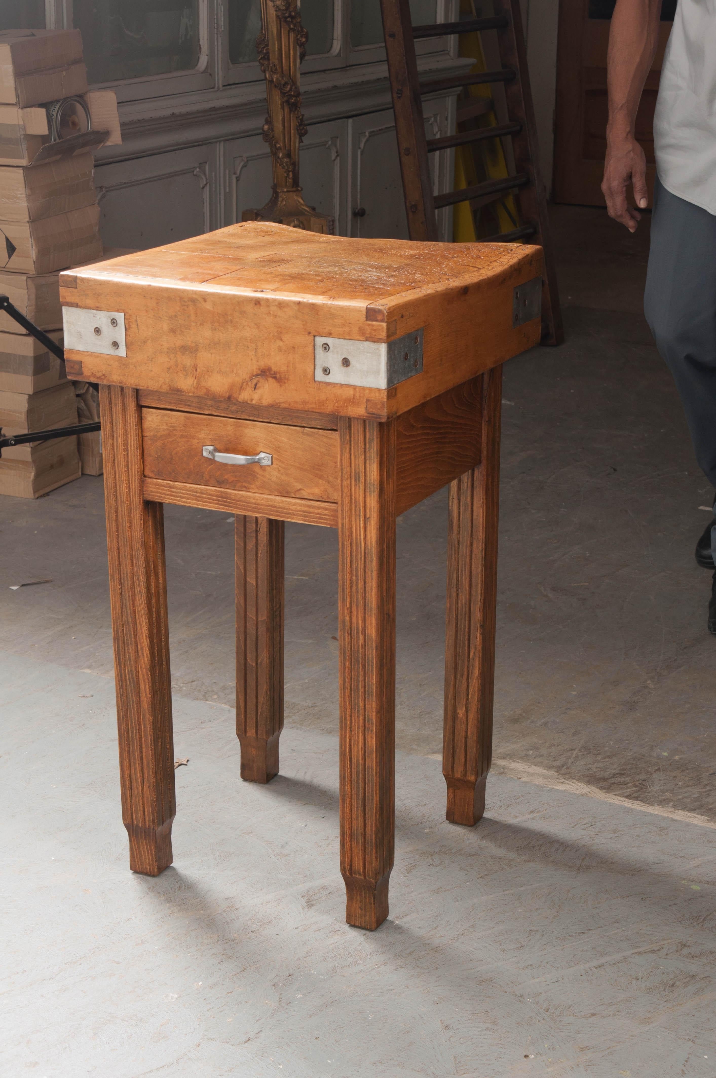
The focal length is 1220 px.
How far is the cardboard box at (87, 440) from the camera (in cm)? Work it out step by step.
Edge pixels: (86, 383), (90, 475)
True span ~ 25.8 cm
Span in the image = sqrt((90 - 86)**2 + (475 - 383)**2) = 92 px
Distance = focal length * true span / span in the image = 1220 * 25.8 / 92 = 342.1 cm
